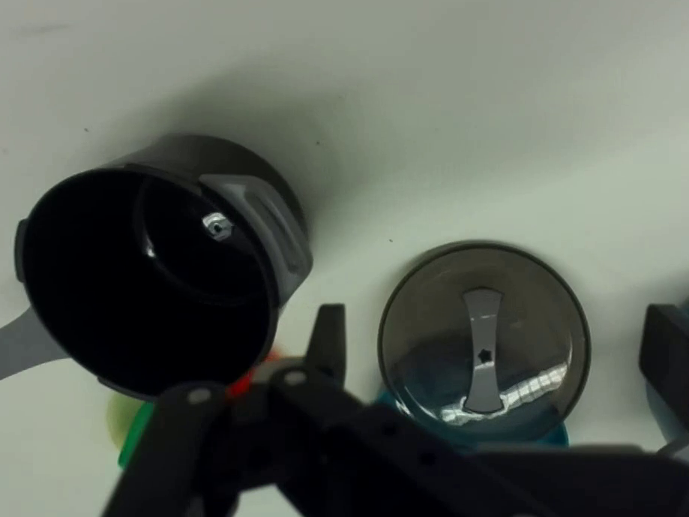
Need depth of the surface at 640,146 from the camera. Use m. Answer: about 0.258 metres
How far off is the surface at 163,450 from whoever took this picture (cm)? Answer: about 9.7 centimetres
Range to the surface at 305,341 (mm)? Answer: about 336 millimetres
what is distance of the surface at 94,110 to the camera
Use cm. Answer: about 30.9 centimetres
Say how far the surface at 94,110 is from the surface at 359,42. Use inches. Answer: about 5.9 inches
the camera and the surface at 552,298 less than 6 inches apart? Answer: no
